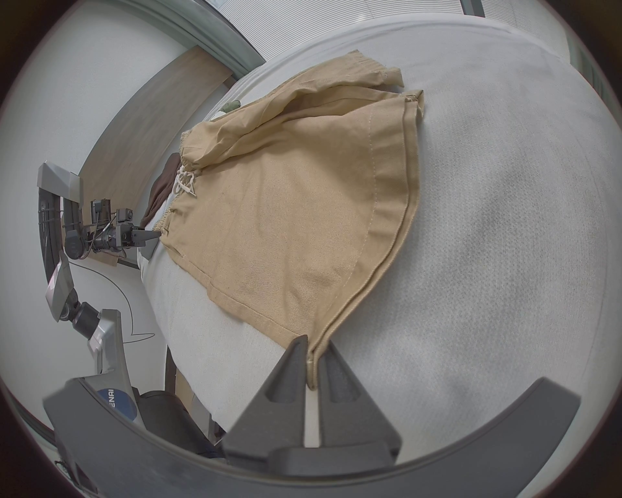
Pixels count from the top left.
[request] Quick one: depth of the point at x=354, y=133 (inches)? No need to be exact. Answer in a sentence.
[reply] In this image, the depth of the point at x=354, y=133 is roughly 3 inches.
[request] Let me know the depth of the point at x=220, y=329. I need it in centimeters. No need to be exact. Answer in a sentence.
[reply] Relative to the camera, the point at x=220, y=329 sits at a depth of 14 centimeters.
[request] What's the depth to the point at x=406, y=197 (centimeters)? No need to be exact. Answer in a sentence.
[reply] The point at x=406, y=197 appears at a camera distance of 8 centimeters.
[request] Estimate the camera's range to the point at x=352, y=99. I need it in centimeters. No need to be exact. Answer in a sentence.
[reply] The z-distance from the camera to the point at x=352, y=99 is 12 centimeters.
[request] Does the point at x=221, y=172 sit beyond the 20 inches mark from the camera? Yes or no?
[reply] No
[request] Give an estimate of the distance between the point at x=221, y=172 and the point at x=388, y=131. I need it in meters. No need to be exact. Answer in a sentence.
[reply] A string stretched from the point at x=221, y=172 to the point at x=388, y=131 would measure 0.25 meters.
